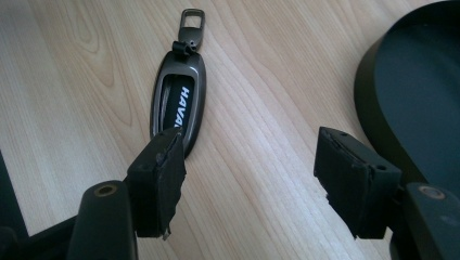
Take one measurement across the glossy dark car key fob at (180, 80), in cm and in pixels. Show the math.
Physical size ≈ 3.7 cm
Edges: (158, 77), (205, 85)
Apparent size = √((205 − 158)² + (85 − 77)²) = 48 px
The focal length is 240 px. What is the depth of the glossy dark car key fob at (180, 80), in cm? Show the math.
Distance from the camera = focal length × physical size / apparent size = 240 × 3.7 / 48 = 18.5 cm
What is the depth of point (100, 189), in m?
0.07
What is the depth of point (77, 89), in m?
0.20
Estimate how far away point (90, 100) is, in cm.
19.8
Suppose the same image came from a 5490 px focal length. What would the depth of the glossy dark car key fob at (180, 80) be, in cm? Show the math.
Distance from the camera = focal length × physical size / apparent size = 5490 × 3.7 / 48 = 423.2 cm
